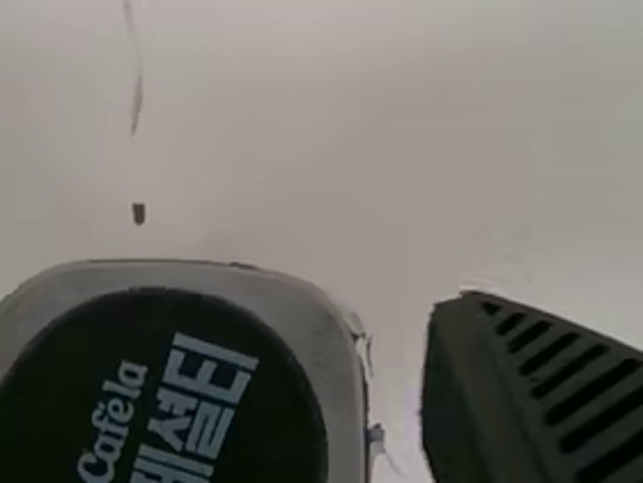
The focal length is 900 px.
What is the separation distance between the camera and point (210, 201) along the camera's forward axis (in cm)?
27.5

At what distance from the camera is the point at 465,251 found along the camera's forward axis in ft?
0.933

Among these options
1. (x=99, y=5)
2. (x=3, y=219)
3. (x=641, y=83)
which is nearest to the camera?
(x=3, y=219)

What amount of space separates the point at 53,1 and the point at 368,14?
10.3 cm

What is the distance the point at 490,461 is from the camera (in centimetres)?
9.1

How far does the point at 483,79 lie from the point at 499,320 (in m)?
0.198

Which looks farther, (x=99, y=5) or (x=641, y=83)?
(x=641, y=83)

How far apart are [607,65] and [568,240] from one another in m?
0.063

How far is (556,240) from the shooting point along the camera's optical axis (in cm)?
29.0

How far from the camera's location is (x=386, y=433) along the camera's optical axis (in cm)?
26.8

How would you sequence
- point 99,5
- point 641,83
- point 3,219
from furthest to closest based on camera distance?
point 641,83 > point 99,5 > point 3,219

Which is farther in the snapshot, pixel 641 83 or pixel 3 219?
pixel 641 83

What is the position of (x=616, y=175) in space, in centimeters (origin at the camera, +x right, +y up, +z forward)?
(9.5, 2.1, 29.9)

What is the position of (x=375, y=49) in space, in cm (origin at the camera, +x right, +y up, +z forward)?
(1.7, 6.3, 29.6)

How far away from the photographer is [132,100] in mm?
279

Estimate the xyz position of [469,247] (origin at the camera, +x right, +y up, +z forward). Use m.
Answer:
(0.046, -0.002, 0.285)

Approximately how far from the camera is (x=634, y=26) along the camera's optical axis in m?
0.312

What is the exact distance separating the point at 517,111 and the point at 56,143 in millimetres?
148

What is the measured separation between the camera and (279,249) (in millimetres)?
275

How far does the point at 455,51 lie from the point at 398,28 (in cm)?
2.0

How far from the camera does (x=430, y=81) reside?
29.6cm

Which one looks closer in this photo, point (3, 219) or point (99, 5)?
point (3, 219)

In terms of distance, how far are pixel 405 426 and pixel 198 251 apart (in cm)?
8.1
